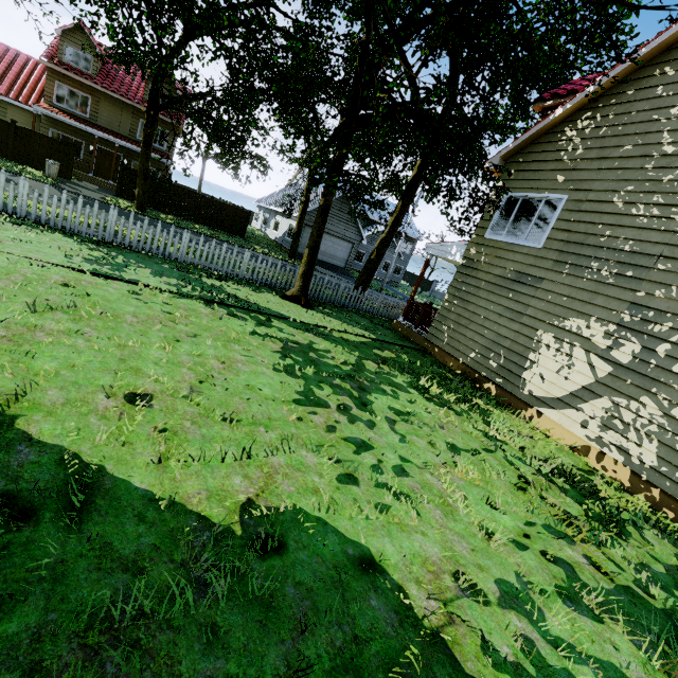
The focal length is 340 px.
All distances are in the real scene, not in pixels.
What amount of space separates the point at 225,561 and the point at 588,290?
892cm

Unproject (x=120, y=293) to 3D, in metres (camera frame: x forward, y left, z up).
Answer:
(6.53, 4.21, 0.87)

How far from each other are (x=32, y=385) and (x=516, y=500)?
5977 millimetres

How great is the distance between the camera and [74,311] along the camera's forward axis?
5180 millimetres

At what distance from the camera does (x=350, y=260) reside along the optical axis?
31266 mm

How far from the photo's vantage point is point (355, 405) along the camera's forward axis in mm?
5719

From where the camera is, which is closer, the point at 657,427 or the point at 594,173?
the point at 657,427

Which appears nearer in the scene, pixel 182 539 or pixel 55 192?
pixel 182 539

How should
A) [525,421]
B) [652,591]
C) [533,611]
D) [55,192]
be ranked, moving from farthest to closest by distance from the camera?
[55,192]
[525,421]
[652,591]
[533,611]

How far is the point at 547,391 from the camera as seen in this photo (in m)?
8.19

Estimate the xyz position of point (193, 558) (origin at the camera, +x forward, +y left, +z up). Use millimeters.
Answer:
(2406, 1034, -1560)

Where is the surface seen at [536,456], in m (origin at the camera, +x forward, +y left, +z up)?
(6.52, -3.80, -2.25)

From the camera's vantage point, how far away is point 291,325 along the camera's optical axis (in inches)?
346

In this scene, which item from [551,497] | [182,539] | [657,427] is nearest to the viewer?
[182,539]

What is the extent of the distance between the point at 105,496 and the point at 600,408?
8.68 metres

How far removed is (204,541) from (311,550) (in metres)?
0.86

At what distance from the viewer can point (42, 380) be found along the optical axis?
354 centimetres

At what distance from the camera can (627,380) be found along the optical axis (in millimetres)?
6898

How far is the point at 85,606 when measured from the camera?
1.94 metres

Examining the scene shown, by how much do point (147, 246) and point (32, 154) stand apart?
58.1 ft

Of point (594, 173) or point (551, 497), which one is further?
point (594, 173)

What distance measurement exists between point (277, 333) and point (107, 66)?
3024cm

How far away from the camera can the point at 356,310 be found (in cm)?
1462
